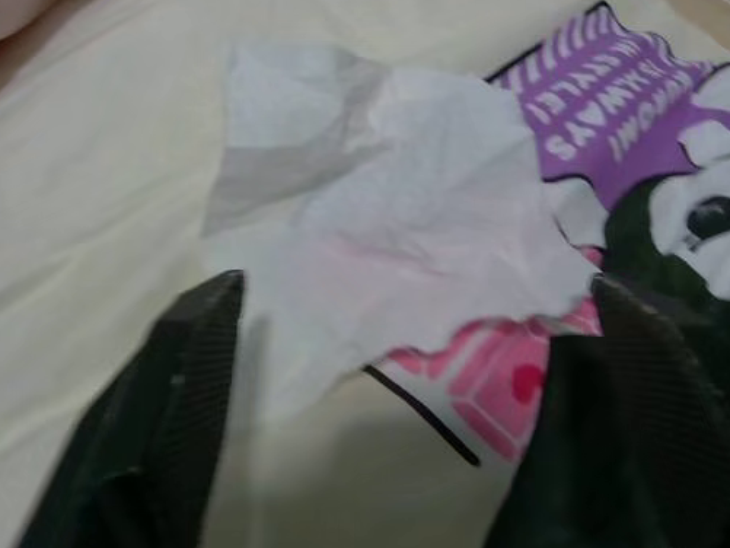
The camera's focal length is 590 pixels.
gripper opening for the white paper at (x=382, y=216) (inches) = 3.6
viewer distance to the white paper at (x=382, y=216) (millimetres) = 155
